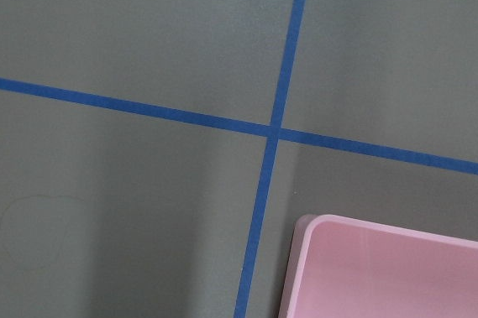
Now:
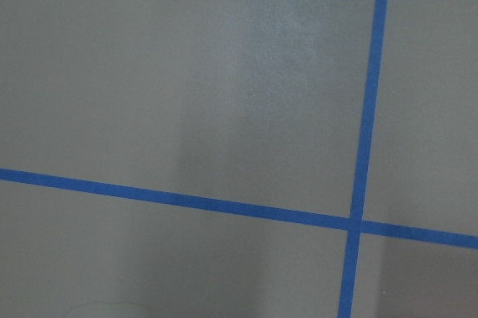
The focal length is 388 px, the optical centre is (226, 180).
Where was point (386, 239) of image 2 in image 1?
[300, 145]
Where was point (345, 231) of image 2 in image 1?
[265, 138]
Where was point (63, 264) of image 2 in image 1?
[6, 160]
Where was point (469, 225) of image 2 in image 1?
[373, 135]
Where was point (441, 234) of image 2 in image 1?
[348, 142]
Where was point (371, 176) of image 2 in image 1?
[291, 88]
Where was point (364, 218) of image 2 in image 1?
[282, 126]
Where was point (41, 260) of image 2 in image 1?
out of view
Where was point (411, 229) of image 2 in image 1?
[322, 137]
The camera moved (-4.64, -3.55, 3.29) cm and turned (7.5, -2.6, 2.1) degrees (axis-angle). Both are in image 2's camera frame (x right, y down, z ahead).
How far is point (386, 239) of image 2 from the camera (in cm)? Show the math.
Same point in image 1: (300, 145)
Lens distortion: small
Without the rotation = (300, 145) rotated by (-7.5, 2.6, -2.1) degrees = (318, 193)
Parallax in x = 318 - 386 = -68 px
Pixels from centre = 318 - 226 = 92 px
Depth = (focal length * move right - pixels from centre * move ahead) / parallax = (388 * (-4.64) - 92 * 3.29) / (-68) = (-1800.32 - 302.68) / (-68) = -2103 / (-68) = 30.9 cm
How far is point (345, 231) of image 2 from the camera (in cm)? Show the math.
Same point in image 1: (265, 138)
Lens distortion: small
Without the rotation = (265, 138) rotated by (-7.5, 2.6, -2.1) degrees = (282, 187)
Parallax in x = 282 - 345 = -63 px
Pixels from centre = 282 - 226 = 56 px
Depth = (focal length * move right - pixels from centre * move ahead) / parallax = (388 * (-4.64) - 56 * 3.29) / (-63) = (-1800.32 - 184.24) / (-63) = -1984.56 / (-63) = 31.5 cm
